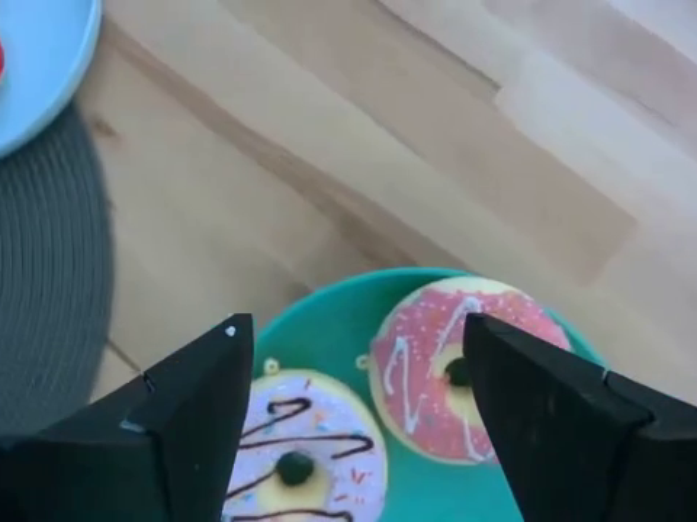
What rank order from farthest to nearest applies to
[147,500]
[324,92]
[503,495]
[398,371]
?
[324,92] → [503,495] → [398,371] → [147,500]

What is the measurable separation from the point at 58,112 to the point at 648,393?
0.866 feet

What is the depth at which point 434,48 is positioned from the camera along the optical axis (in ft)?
0.82

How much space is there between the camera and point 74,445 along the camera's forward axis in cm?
3.8

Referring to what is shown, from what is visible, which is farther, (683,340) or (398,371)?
(683,340)

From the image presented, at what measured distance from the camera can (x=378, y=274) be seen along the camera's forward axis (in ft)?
0.71

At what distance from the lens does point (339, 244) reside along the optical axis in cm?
23.9

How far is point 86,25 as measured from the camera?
0.23m

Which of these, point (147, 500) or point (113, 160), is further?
point (113, 160)

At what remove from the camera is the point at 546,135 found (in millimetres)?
248

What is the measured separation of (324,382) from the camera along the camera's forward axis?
7.88 inches

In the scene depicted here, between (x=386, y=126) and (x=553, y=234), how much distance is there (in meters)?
0.10

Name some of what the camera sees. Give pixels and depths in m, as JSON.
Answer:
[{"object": "green plate", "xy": [341, 361], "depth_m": 0.222}]

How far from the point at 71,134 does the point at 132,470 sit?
0.797 ft

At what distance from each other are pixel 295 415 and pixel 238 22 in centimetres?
20.3

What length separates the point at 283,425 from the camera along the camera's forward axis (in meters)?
0.19

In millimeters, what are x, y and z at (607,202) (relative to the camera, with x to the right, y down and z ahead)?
(131, -30, 245)

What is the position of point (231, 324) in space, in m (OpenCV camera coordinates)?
(-0.024, 0.013, 0.095)
